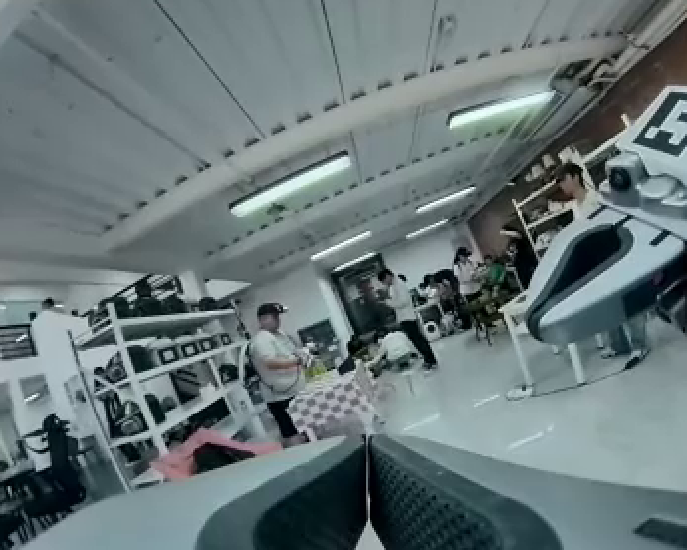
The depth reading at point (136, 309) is 3.25 m.
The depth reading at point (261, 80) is 2.58 m.
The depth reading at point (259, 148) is 3.43 m.
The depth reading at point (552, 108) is 4.40 m.
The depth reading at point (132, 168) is 2.86 m.
